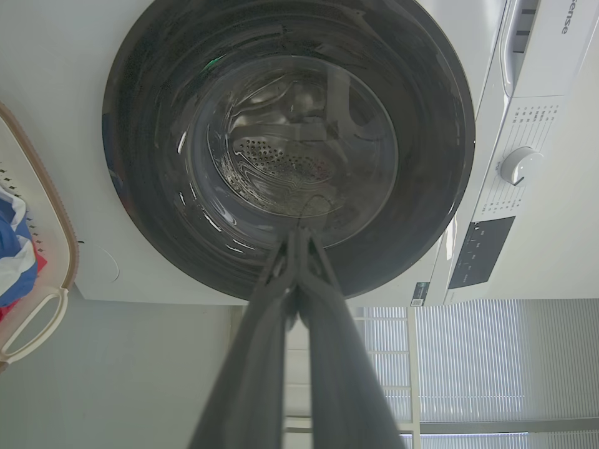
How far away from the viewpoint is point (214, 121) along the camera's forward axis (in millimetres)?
458

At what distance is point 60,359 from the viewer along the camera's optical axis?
0.627 meters

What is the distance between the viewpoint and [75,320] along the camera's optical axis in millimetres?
668

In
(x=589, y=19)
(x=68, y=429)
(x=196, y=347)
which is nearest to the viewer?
(x=589, y=19)

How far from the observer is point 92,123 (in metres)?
0.432

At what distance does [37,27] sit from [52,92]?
80 millimetres

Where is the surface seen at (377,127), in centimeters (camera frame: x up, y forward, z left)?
(13.9, 43.2, -11.1)

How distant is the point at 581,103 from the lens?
0.398m

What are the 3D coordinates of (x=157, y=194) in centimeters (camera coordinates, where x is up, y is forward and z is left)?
(4.4, 45.1, 20.7)

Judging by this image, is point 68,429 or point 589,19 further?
point 68,429

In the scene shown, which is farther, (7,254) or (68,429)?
(68,429)

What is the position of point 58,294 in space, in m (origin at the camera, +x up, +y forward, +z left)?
(-0.102, 0.450, 0.351)

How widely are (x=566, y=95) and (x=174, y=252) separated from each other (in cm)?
62.3

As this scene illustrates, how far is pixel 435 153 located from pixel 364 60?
15.2cm

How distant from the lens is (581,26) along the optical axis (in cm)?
34.6

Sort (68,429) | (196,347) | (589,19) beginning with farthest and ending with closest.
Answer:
(196,347) > (68,429) > (589,19)

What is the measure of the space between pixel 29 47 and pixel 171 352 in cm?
98.3

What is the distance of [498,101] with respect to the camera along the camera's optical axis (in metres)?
0.391

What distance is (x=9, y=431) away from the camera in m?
0.513

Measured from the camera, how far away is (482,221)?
1.637ft

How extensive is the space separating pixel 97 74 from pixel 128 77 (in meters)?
0.070

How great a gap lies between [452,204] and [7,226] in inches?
23.57

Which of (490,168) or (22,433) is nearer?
(490,168)
